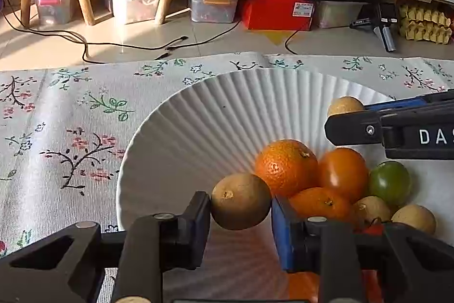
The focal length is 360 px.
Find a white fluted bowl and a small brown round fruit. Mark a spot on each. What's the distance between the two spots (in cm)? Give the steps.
White fluted bowl: at (203, 118), depth: about 20.9 cm
Small brown round fruit: at (241, 202), depth: about 13.8 cm
Offset across the image: about 4.0 cm
Depth offset = 20.9 - 13.8 = 7.1 cm
Total distance = sqrt(offset across the image^2 + depth offset^2) = sqrt(4.0^2 + 7.1^2) = 8.1 cm
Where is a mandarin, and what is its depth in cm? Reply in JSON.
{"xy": [287, 168], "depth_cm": 18.5}
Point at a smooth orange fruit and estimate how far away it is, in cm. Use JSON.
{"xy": [343, 174], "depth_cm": 19.2}
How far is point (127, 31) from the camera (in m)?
1.026
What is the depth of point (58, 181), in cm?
19.0
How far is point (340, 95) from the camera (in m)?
0.246
